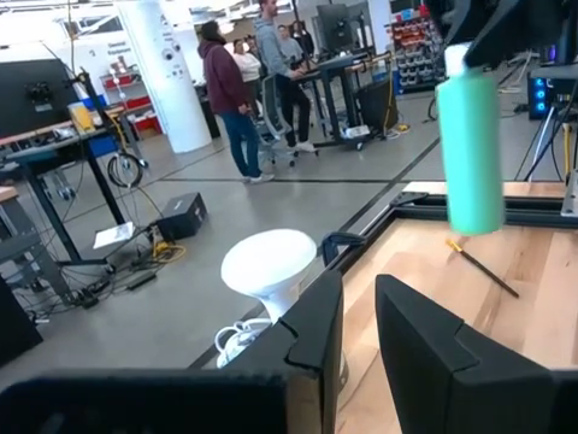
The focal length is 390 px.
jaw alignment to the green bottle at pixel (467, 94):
10.4 cm to the right, 4.4 cm up
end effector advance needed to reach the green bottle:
22.8 cm
